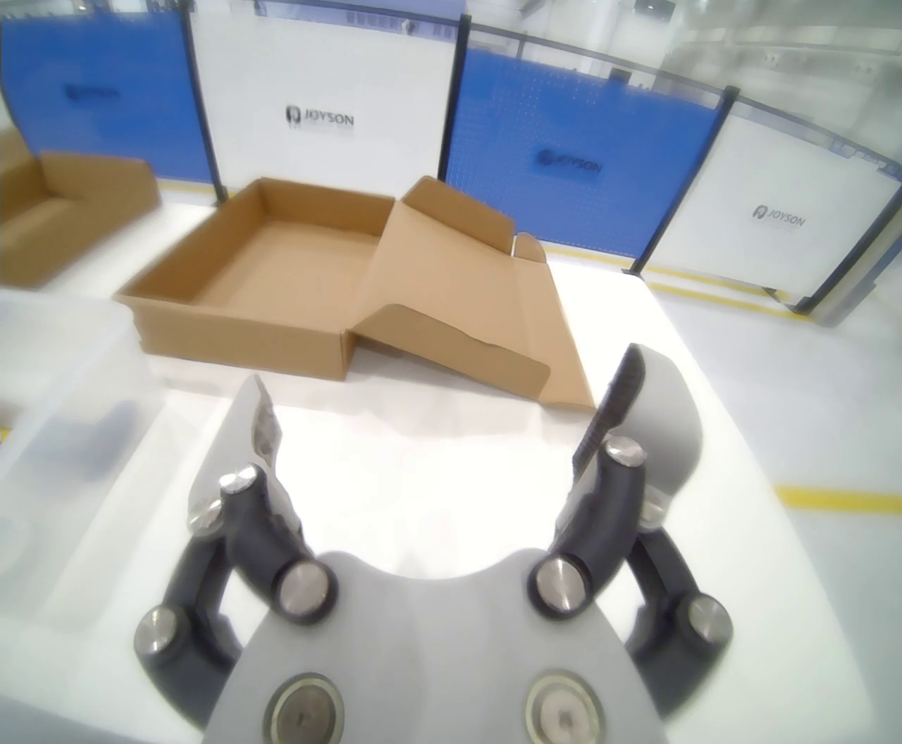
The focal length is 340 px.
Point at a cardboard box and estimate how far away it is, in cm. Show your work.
Pixel: (289, 272)
Edges: (168, 253), (557, 299)
Size in the image = sqrt((557 - 168)^2 + (299 - 253)^2) = 392 px
Actual size ≈ 49.0 cm
Depth = focal length * actual size / size in the image = 340 * 49.0 / 392 = 42.5 cm
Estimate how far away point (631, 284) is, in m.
0.57
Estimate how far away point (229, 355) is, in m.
0.32
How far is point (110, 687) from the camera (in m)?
0.17
